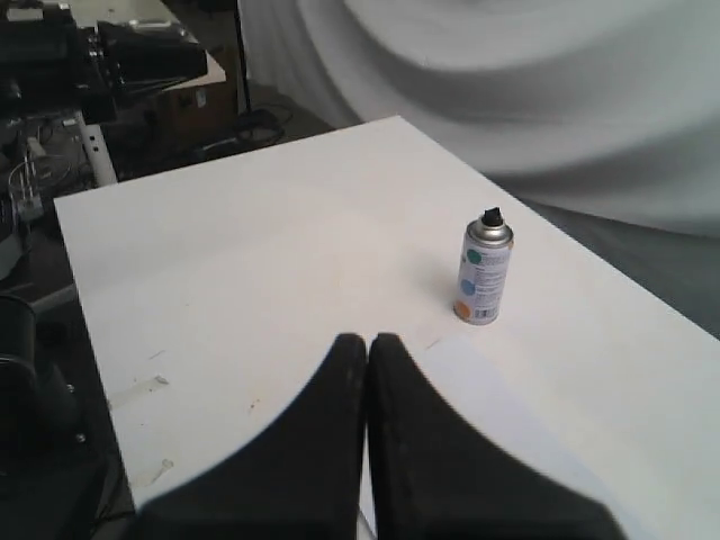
I'm trying to tell which is farther from the camera, the surface at 279,450 or the surface at 532,19.
the surface at 532,19
Camera-to-spray can range, in centimetres?
69.4 centimeters
